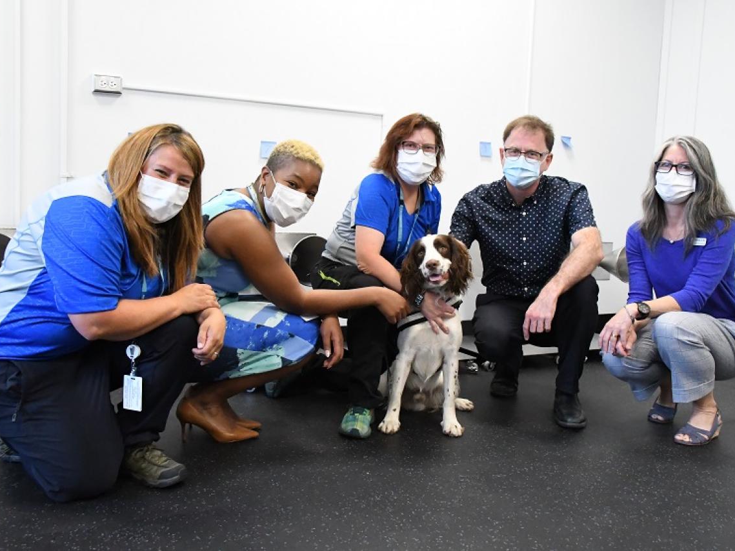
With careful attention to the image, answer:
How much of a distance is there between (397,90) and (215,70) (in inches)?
42.7

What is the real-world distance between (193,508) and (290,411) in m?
0.90

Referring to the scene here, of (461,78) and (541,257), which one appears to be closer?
(541,257)

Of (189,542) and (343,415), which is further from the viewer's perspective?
(343,415)

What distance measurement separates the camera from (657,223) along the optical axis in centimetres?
245

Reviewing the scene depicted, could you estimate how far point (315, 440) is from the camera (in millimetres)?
2182

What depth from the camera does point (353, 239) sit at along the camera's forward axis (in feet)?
8.19

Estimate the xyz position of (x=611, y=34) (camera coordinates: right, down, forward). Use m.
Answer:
(1.72, -1.70, 4.33)

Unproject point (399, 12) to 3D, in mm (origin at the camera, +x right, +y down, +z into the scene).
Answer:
(185, -1543, 3591)

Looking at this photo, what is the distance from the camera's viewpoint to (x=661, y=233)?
2.45 m

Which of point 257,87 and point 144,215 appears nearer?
point 144,215

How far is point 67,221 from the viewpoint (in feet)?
4.96

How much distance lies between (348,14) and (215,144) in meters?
1.07

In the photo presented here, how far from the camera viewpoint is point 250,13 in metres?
3.18

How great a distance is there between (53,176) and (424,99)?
211 centimetres

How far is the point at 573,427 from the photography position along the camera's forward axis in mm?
2409

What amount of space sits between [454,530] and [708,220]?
5.10 ft

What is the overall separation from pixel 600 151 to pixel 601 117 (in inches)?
9.4

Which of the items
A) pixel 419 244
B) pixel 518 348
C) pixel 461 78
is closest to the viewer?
pixel 419 244

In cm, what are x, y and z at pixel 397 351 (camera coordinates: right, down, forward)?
(12, 30, 242)

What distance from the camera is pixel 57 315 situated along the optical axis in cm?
156

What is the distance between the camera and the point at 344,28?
3.44 metres

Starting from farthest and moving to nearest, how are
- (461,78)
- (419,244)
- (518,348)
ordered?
(461,78)
(518,348)
(419,244)
